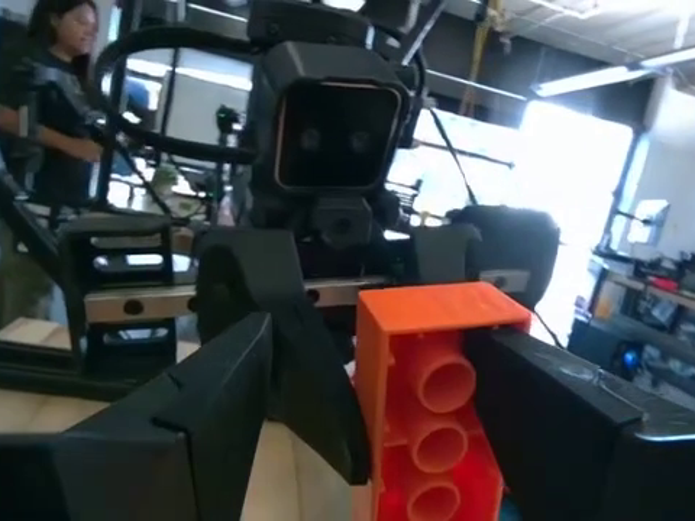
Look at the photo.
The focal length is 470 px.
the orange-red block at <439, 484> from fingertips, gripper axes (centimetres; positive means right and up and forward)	[1.2, -2.4, -2.0]
